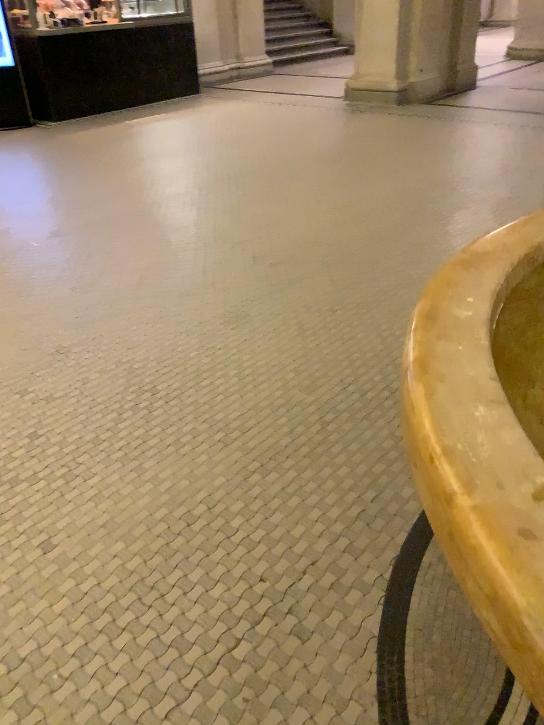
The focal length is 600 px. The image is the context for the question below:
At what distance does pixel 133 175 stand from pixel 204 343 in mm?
2919

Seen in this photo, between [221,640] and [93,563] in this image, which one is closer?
[221,640]

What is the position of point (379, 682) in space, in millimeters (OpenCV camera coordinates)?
(236, 712, 1303)

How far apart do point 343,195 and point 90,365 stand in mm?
2526

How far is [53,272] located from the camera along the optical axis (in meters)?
3.34

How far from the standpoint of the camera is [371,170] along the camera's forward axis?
4859 mm

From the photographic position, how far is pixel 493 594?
59 centimetres

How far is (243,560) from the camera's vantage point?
159cm

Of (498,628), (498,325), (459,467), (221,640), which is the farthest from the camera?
(221,640)

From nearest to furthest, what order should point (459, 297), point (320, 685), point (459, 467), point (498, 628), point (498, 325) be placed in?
point (498, 628), point (459, 467), point (459, 297), point (498, 325), point (320, 685)

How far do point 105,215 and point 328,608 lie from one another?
133 inches

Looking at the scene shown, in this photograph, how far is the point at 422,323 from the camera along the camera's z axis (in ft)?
3.34

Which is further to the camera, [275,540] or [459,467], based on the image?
[275,540]

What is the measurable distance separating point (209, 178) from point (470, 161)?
7.05 ft

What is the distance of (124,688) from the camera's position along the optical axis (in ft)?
4.29

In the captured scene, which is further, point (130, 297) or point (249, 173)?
point (249, 173)

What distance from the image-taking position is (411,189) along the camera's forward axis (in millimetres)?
4371

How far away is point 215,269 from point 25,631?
2.17m

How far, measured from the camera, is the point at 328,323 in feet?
8.87

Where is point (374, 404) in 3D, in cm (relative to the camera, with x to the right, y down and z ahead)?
(37, 18, 216)

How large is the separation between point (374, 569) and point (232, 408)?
83 cm

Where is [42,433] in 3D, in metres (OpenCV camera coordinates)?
(-0.80, 0.28, 2.11)

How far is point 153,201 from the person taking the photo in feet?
14.3
